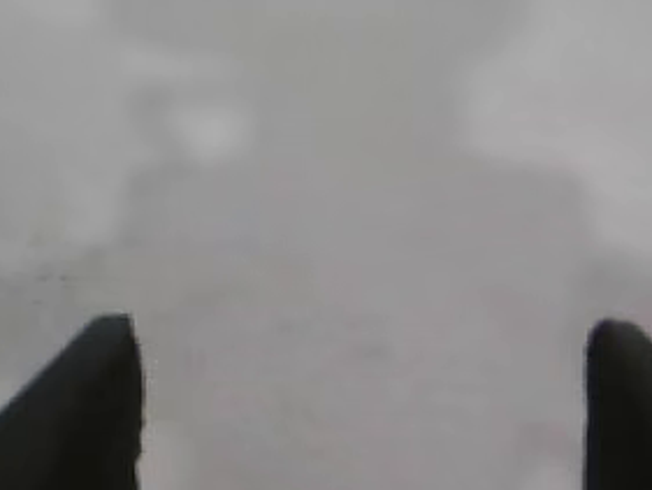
Input: Give me the range from the camera to the spot at column 172, row 312. Answer in m. Number only.
Output: 0.262
Input: what is distance of the spot at column 189, row 101 to the camera
Answer in m. Number only.
Output: 0.258
Input: How much distance lies between the spot at column 17, row 26 and the spot at column 126, row 173, point to point, in m? Number only.
Output: 0.039
Input: camera to the spot at column 442, row 458 distance pls
Answer in m. Number only.
Output: 0.264
Input: What is the depth value of the spot at column 126, row 173, in m? Number only.
Output: 0.259
Input: Could you check if the spot at column 77, row 26 is closer to the camera than 0.44 meters? Answer yes or no.
Output: Yes
